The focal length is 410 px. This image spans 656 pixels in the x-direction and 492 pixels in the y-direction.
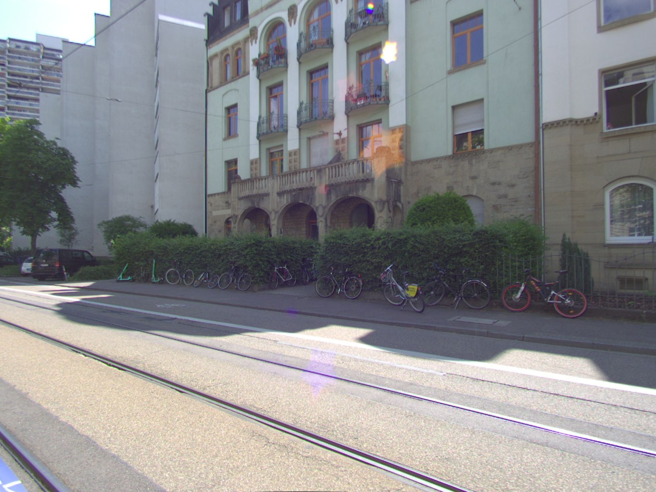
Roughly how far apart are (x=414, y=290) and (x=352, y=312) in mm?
1666

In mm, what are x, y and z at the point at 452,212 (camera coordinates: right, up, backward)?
(3617, 937, -12170)

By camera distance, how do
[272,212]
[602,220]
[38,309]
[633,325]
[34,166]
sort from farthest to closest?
[34,166] → [272,212] → [602,220] → [38,309] → [633,325]

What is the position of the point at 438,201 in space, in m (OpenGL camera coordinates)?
(3.27, 1.28, -12.36)

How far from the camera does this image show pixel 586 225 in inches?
564

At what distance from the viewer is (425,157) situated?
17.7 meters

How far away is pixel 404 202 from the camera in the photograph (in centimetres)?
1772

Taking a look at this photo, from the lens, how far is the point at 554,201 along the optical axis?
14638mm

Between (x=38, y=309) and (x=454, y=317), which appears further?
(x=38, y=309)

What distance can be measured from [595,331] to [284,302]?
25.8 ft

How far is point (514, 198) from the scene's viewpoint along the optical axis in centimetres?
1559

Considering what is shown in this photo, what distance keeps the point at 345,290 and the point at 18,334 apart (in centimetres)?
831

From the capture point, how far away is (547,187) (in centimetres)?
1478

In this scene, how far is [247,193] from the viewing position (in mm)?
21556

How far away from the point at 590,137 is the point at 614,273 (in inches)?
176

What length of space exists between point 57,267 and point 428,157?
870 inches

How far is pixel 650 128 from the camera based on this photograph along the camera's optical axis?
13.3 metres

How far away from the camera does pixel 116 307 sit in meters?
11.9

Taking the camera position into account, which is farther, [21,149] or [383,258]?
[21,149]

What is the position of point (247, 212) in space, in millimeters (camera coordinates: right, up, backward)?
(-4383, 1787, -21912)

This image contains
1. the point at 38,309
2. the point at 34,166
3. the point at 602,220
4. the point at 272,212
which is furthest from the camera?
the point at 34,166

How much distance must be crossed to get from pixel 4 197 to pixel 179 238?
2154 centimetres

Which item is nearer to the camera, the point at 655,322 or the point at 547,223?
the point at 655,322
